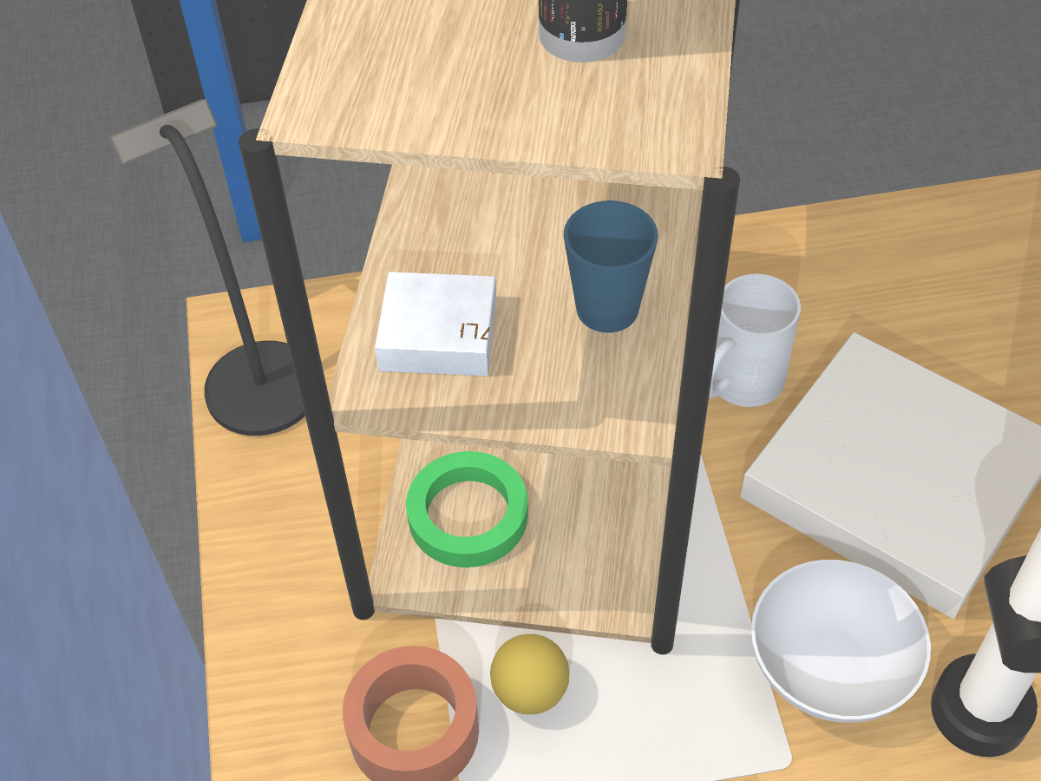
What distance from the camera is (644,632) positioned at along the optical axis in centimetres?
122.2

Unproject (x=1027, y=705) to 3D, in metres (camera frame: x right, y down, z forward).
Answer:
(0.416, 0.259, 1.148)

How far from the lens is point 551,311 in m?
1.08

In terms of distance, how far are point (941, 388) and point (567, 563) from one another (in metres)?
0.40

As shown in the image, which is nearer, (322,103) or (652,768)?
(322,103)

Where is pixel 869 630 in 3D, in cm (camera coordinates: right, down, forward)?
(30.5, 20.9, 122.1)

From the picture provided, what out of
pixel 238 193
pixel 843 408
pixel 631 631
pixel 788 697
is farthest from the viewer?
pixel 238 193

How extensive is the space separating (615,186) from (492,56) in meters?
0.34

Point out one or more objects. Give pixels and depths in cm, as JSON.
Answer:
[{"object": "bowl", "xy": [840, 640], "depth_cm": 122.0}, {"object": "ball", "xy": [529, 673], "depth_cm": 114.2}]

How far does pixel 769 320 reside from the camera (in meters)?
1.38

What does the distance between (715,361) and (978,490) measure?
0.26 metres

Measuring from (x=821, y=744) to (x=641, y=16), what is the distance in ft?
2.08

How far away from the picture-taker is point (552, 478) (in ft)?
4.33

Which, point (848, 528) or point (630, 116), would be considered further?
point (848, 528)

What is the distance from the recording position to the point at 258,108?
3072 mm

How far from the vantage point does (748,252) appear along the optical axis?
1.50m

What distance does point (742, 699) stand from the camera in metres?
1.19

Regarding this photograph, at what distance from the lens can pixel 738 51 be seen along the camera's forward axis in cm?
315.2
